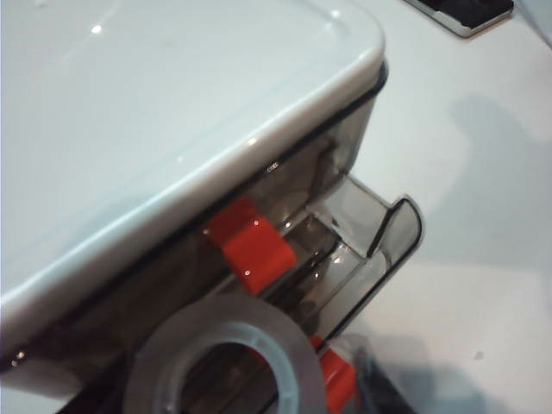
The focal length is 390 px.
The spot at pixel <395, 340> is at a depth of 219 mm.
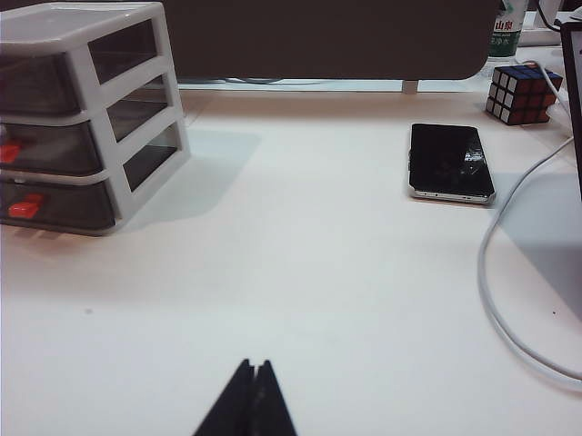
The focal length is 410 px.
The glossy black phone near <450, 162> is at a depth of 430 mm.
